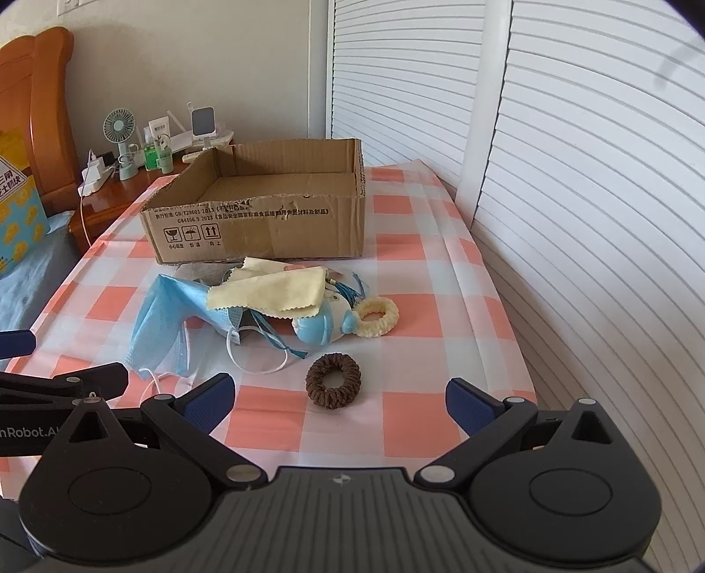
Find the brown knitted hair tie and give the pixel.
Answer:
(334, 380)

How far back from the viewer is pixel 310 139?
1.589 ft

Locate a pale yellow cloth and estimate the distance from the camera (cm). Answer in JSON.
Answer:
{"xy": [269, 291], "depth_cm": 24.7}

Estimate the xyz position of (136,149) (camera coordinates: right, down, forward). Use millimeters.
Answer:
(-598, -440, 737)

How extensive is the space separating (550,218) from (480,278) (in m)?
0.128

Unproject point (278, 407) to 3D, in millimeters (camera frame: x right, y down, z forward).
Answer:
(-47, 77, 228)

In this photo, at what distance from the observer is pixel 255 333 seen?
28.0 cm

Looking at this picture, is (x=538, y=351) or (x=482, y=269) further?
(x=538, y=351)

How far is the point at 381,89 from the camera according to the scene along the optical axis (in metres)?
0.665

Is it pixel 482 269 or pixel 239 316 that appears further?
pixel 482 269

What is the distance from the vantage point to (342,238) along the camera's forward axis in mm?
334

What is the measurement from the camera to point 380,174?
534mm

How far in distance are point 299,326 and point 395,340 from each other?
0.082 meters

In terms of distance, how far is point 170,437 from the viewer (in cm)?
7.0

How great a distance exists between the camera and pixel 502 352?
26.4 cm

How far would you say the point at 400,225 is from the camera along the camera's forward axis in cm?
41.1

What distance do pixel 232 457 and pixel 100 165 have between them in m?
0.984

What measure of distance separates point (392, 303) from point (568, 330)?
249mm

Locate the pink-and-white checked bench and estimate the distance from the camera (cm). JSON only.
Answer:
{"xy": [419, 265], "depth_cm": 35.0}

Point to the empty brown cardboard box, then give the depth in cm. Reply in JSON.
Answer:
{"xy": [265, 221], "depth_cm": 31.8}

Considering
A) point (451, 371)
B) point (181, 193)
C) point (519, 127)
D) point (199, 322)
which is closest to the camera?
point (451, 371)
